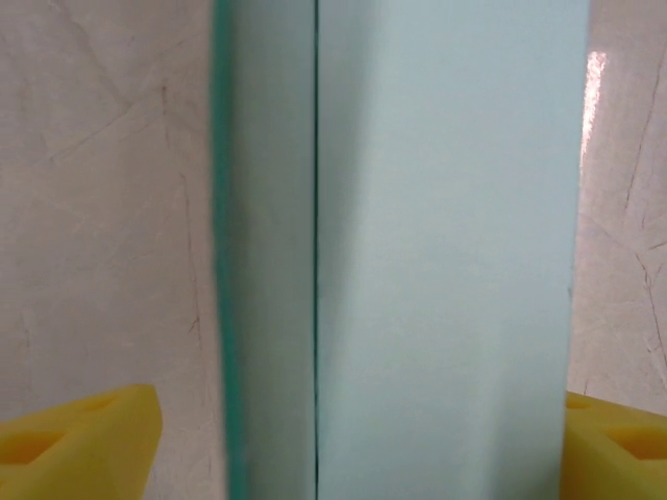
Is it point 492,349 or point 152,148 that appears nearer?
point 492,349

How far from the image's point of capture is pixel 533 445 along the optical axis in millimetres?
62

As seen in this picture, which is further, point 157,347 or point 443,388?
point 157,347

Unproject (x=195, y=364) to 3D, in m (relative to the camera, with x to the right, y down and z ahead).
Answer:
(-0.057, 0.048, 0.175)

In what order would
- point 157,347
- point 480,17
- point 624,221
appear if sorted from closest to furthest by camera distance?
point 480,17 → point 624,221 → point 157,347

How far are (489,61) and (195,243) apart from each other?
0.455 ft

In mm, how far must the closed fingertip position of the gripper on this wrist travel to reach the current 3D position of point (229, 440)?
106

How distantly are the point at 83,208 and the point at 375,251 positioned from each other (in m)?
0.159

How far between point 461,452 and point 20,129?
0.204 m

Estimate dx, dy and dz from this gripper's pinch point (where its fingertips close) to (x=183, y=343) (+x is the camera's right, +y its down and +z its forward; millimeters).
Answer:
(-62, 4, 82)

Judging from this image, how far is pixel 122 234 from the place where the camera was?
6.80 inches

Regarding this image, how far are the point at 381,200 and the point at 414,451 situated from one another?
0.126 ft

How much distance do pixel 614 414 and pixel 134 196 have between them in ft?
0.566

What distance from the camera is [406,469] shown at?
6.2 cm

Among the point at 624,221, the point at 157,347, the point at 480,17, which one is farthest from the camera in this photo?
the point at 157,347

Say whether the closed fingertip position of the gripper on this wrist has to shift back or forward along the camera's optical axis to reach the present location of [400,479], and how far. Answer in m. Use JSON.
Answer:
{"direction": "back", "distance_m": 0.030}

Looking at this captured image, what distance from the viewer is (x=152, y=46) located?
0.537ft

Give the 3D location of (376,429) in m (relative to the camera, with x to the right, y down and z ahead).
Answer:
(0.007, 0.027, 0.062)

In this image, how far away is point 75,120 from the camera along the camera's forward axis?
0.556 ft

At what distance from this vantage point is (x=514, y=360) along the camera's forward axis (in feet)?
0.199

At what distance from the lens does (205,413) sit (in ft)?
0.580

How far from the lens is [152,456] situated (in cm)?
9.1

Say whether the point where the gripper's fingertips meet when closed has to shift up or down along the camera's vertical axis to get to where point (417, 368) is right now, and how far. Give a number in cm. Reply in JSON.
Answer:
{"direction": "up", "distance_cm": 1.8}

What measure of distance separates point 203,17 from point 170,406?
0.536ft

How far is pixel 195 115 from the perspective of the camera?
0.541 feet

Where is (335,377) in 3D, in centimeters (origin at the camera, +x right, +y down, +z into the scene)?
(0.1, 1.9, 6.2)

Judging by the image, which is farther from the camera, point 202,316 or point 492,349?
point 202,316
